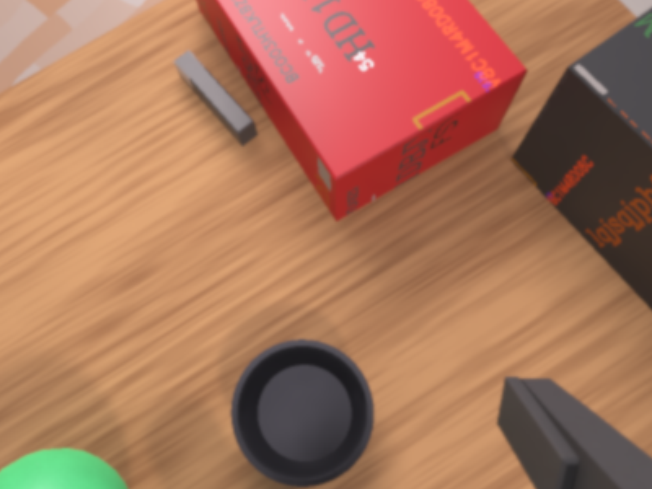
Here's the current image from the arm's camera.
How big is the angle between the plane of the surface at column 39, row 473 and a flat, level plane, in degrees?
~49°
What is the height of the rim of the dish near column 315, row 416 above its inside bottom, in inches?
~0.6 inches
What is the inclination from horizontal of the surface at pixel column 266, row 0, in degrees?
~0°
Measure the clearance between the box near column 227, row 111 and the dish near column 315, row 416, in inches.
~3.8 inches
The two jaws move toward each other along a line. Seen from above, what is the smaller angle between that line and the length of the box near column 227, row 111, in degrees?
~51°
